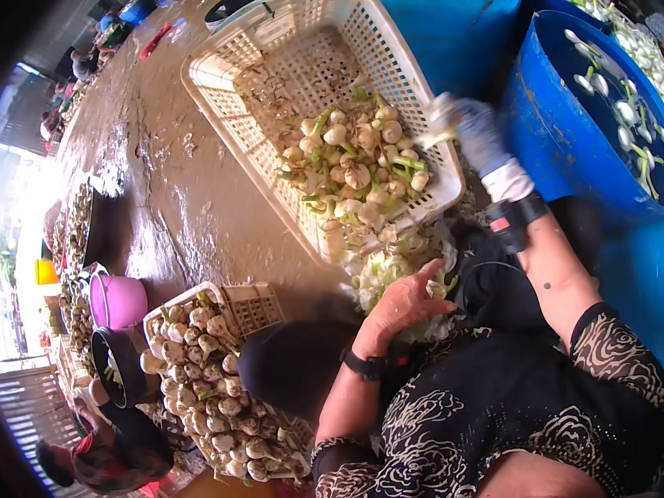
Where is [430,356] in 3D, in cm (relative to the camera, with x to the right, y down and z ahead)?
(15.6, 17.4, 36.2)

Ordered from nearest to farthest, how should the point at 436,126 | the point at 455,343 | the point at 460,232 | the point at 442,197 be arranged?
1. the point at 436,126
2. the point at 455,343
3. the point at 442,197
4. the point at 460,232

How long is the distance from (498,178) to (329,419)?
0.400 m

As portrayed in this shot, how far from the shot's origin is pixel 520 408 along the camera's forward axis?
158 mm

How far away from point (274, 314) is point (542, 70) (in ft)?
2.875

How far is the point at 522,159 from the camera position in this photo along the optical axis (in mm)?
469

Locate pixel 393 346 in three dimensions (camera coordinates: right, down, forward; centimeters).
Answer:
(8.5, 13.8, 33.3)

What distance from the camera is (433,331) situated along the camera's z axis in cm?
62.6

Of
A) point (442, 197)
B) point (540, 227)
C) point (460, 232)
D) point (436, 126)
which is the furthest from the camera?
point (460, 232)

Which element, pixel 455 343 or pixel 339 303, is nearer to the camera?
pixel 455 343

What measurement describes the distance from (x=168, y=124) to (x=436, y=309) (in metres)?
1.352

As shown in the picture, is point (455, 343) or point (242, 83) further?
point (242, 83)

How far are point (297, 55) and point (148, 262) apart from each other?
0.946m

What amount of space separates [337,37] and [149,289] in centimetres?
111.7

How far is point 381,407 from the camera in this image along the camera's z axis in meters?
0.316

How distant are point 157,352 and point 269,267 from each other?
431 millimetres

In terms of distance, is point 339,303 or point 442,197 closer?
point 442,197

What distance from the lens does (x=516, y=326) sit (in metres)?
0.292

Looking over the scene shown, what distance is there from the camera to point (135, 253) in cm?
89.0

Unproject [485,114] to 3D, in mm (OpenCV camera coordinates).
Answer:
(187, -172, 243)

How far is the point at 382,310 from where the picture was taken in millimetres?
323

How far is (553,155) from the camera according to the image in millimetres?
343

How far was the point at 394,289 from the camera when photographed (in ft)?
1.105
